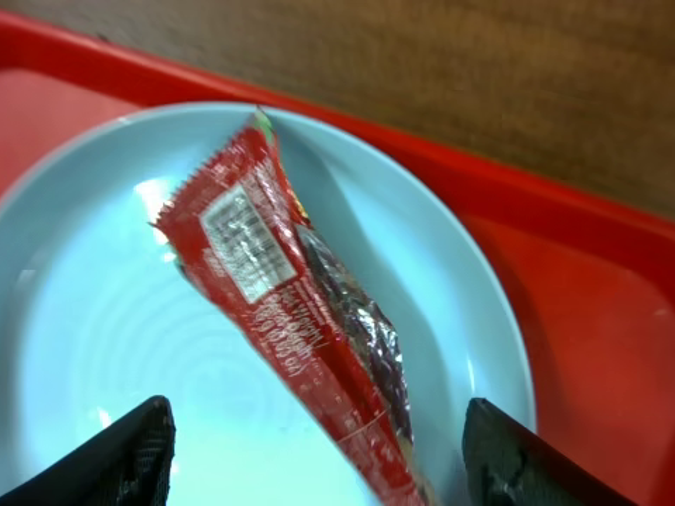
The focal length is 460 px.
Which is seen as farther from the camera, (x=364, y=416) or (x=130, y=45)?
(x=130, y=45)

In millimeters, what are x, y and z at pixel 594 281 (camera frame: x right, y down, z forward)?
(78, 9, 142)

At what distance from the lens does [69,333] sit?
0.512 ft

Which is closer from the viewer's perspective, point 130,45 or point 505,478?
point 505,478

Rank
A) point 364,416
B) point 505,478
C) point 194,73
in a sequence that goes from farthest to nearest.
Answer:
1. point 194,73
2. point 364,416
3. point 505,478

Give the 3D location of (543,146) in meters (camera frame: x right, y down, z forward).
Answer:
(0.064, -0.033, 0.145)

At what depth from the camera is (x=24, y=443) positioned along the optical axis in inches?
6.19

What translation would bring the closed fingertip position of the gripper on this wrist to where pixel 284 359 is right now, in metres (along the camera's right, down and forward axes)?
(-0.010, -0.006, 0.029)

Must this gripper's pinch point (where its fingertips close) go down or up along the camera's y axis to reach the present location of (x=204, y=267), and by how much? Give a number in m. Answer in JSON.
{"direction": "up", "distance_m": 0.030}

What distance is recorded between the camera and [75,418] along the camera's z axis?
0.514 feet

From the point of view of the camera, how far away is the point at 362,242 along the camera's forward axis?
140mm

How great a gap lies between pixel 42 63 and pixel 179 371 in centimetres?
11.8

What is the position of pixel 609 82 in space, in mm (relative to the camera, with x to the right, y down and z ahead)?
(84, -53, 143)

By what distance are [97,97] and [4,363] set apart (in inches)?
3.91

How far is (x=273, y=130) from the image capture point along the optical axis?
12.9 cm

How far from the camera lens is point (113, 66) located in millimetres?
146

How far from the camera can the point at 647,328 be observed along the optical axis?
0.460 ft

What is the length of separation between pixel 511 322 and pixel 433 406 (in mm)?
37

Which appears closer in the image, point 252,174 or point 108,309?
point 252,174

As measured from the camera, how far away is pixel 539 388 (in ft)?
0.473

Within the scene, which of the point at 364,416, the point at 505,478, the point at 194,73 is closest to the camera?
the point at 505,478

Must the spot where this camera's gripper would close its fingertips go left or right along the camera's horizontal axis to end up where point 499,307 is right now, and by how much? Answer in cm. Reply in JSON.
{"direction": "right", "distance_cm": 4.8}

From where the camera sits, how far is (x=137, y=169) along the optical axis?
14.3 cm

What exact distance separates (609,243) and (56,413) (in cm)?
19.1

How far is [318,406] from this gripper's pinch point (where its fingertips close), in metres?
0.028

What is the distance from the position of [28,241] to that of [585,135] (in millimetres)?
183
